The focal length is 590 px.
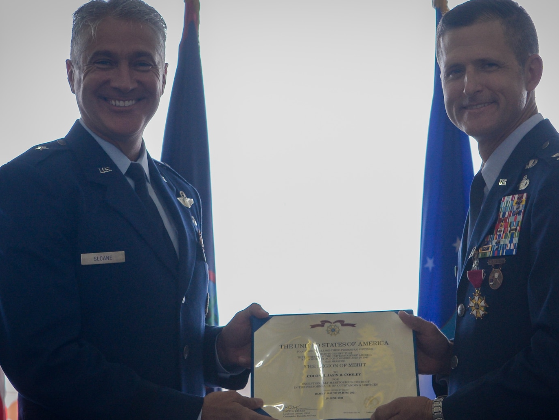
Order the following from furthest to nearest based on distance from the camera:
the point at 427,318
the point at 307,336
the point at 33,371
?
the point at 427,318 → the point at 307,336 → the point at 33,371

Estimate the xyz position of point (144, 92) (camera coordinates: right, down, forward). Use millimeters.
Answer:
(-429, -373, 1903)

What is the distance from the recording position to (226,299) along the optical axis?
330 centimetres

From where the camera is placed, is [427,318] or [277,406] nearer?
[277,406]

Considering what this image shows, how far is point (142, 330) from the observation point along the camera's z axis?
165 cm

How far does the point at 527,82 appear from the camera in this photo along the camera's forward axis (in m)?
1.84

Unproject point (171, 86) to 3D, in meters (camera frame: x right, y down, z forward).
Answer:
(-0.61, -0.70, 3.40)

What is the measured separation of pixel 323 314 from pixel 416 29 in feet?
7.17

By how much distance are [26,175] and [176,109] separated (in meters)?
1.57

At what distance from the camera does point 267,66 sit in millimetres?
3491

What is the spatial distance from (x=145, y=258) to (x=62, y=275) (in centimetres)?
23

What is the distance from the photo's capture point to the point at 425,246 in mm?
2961

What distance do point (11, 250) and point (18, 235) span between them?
0.04 meters

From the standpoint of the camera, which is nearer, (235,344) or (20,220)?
(20,220)

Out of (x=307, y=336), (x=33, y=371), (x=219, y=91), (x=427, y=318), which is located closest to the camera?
(x=33, y=371)

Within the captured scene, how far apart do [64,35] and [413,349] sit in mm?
2953

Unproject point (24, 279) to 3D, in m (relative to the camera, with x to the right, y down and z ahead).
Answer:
(-0.65, 0.18, 1.53)

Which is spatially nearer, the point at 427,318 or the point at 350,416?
the point at 350,416

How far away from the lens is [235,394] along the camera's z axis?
169 centimetres

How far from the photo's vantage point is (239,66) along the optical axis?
11.5 feet

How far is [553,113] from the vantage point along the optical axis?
127 inches

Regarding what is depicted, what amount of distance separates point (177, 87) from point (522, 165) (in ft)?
6.47

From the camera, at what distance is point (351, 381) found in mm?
1727
